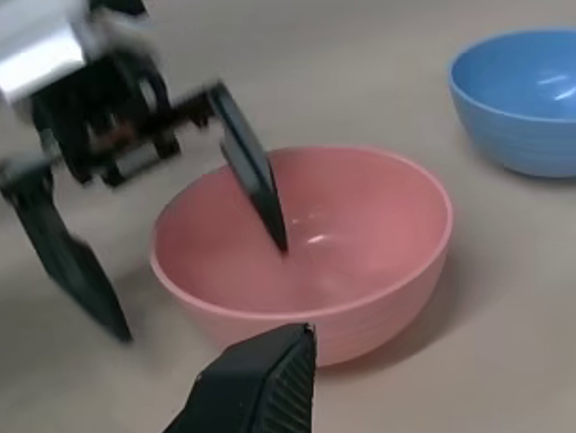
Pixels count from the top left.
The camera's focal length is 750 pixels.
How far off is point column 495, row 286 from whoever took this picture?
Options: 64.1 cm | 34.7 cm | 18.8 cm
34.7 cm
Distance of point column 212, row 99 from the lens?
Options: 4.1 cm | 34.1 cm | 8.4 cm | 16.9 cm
34.1 cm
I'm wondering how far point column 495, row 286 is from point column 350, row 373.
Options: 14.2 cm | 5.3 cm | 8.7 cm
8.7 cm
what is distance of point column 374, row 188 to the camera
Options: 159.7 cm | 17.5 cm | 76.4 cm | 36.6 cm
36.6 cm
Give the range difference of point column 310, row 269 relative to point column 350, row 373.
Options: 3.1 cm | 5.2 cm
5.2 cm
